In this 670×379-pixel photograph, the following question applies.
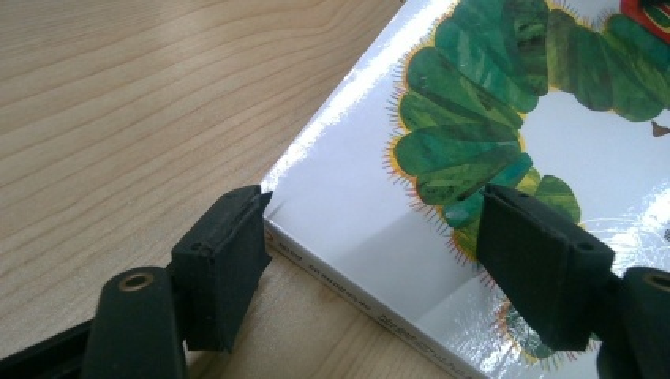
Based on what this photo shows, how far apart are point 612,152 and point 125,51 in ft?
0.601

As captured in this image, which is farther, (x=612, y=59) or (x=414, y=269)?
(x=612, y=59)

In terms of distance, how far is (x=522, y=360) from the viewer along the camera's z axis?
8.9cm

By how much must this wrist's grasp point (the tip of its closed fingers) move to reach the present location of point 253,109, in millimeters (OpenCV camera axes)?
(-44, -40, 28)

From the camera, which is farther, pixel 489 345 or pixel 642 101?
pixel 642 101

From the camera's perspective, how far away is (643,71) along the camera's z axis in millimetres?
120

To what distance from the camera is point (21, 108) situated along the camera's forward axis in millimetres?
117

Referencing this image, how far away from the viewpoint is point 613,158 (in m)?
0.109

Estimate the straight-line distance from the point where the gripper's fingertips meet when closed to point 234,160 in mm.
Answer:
53

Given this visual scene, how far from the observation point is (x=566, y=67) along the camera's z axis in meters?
0.117

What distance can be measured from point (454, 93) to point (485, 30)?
1.23 inches

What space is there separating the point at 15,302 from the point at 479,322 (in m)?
0.124

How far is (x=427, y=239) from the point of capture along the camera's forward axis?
0.308ft

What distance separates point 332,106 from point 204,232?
52mm

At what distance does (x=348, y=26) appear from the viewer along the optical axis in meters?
0.185

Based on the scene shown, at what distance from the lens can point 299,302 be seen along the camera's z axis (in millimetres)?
110

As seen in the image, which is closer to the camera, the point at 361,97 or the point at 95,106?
the point at 361,97

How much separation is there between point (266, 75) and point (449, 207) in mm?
101

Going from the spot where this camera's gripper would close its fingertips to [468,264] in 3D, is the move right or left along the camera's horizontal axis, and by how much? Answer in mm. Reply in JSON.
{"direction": "right", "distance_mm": 27}

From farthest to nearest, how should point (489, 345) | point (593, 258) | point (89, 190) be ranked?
1. point (89, 190)
2. point (489, 345)
3. point (593, 258)

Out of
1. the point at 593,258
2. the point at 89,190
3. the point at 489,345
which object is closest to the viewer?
the point at 593,258

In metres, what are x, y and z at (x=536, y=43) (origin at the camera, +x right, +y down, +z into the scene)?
(0.070, -0.051, 0.119)

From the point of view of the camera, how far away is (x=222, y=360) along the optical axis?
9.7 centimetres

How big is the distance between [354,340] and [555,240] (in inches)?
2.67

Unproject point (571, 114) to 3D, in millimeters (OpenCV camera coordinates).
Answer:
(78, -25, 112)

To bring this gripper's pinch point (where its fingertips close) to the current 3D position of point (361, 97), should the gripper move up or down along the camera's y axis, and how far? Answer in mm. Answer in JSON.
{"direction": "up", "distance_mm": 35}

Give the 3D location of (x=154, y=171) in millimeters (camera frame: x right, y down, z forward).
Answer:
(-63, -6, 118)
